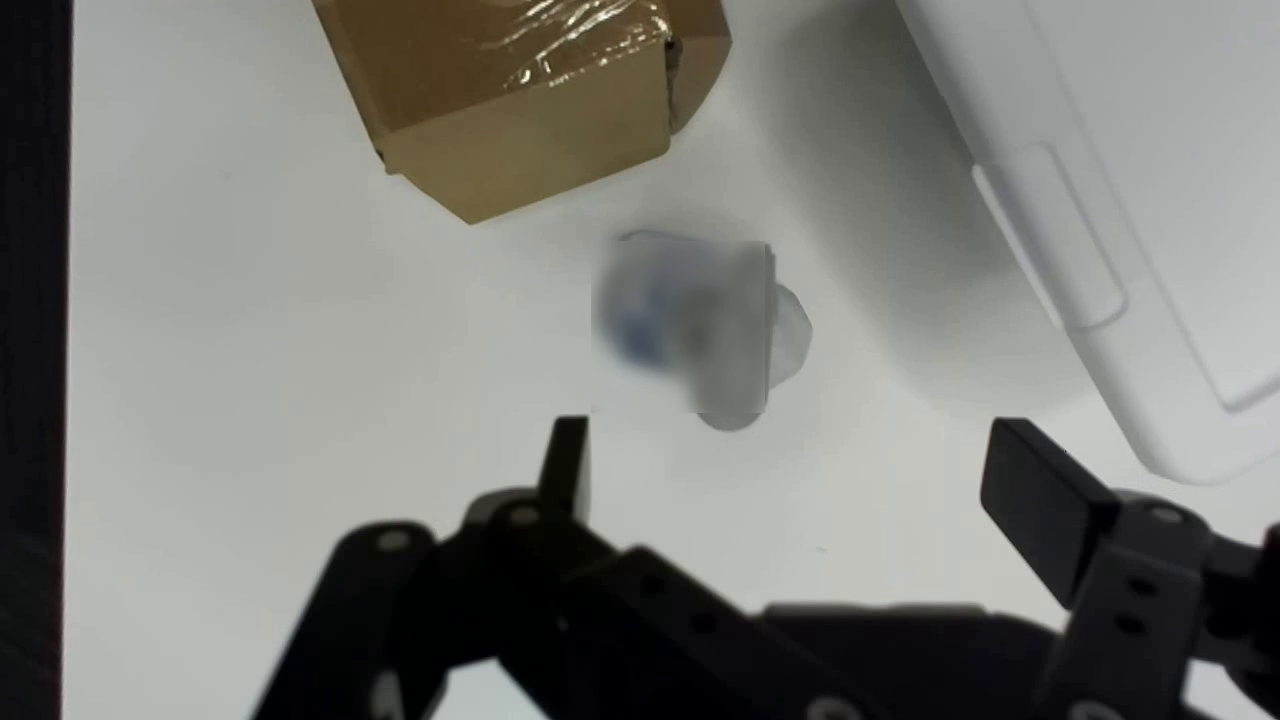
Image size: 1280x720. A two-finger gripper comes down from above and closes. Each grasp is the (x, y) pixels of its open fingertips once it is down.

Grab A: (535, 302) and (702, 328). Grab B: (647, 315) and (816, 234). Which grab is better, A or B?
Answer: B

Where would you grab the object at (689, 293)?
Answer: [[621, 380], [821, 340]]

